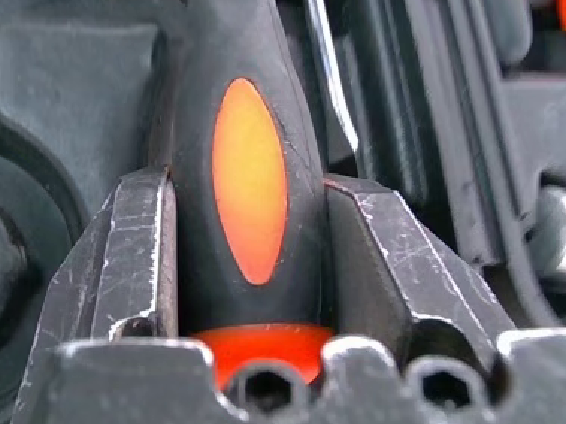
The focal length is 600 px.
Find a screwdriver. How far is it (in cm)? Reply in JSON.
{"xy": [247, 166], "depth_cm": 8.5}
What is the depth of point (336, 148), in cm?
13.3
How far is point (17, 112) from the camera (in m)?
0.112
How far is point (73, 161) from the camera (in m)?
0.111
